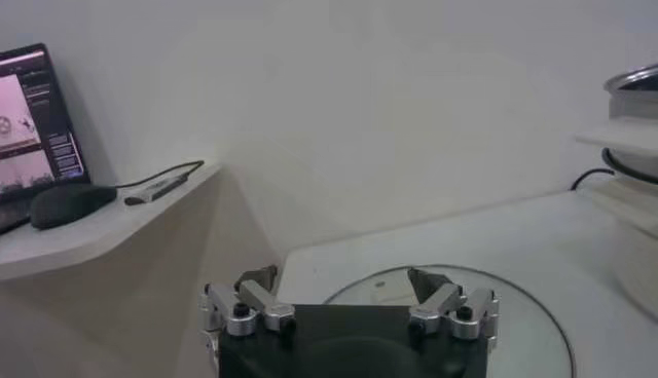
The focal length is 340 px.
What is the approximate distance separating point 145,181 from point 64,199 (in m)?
0.157

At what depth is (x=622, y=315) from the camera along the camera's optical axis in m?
0.337

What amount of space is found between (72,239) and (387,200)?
0.466 m

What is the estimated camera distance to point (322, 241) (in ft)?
2.144

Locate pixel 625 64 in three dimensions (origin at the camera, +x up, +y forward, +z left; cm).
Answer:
(20.3, 54.0, -47.5)

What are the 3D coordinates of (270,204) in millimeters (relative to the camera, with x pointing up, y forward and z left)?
(-27, 635, 112)

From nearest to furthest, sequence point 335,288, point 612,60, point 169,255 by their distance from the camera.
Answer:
point 335,288 < point 612,60 < point 169,255

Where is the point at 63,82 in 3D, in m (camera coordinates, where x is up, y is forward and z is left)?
(0.186, 0.579, 0.463)

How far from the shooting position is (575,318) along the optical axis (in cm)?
34.8

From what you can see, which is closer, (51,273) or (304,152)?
(304,152)

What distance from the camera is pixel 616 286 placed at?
0.374 metres

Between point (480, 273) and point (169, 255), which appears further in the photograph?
point (169, 255)

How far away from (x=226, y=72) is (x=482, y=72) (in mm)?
427

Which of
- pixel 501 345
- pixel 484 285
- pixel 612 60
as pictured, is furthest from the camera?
pixel 612 60

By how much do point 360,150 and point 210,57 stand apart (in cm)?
29.8

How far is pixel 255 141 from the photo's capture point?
0.601 meters

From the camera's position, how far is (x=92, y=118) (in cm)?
59.6

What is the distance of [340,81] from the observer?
568 millimetres

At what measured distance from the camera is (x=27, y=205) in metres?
0.515

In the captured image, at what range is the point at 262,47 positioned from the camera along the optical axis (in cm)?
55.5

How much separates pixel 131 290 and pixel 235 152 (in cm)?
37.2

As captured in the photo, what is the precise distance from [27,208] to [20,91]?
202mm

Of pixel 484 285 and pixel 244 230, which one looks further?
pixel 244 230
